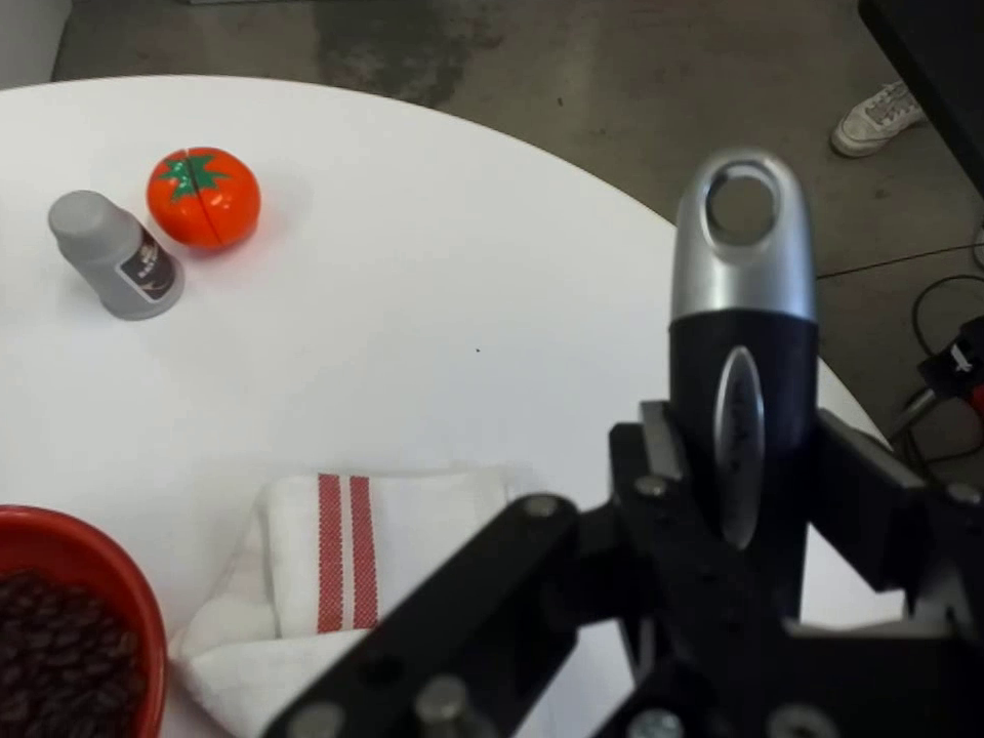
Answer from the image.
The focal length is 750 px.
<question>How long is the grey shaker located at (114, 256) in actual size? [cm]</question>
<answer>7.7 centimeters</answer>
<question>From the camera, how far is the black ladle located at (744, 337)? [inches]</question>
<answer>5.8 inches</answer>
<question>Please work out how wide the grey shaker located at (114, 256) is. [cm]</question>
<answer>4.0 centimeters</answer>
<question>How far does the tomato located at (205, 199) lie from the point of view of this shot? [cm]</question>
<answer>41.5 centimeters</answer>
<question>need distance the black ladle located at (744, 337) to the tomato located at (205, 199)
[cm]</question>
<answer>37.3 centimeters</answer>
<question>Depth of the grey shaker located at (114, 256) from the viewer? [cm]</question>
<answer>38.2 centimeters</answer>
